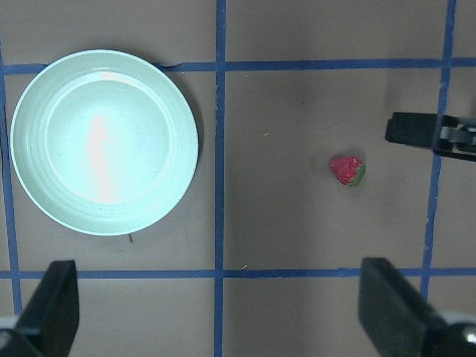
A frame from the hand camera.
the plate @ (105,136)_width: 197 mm
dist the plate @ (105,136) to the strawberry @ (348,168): 260 mm
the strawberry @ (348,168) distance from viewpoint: 491 mm
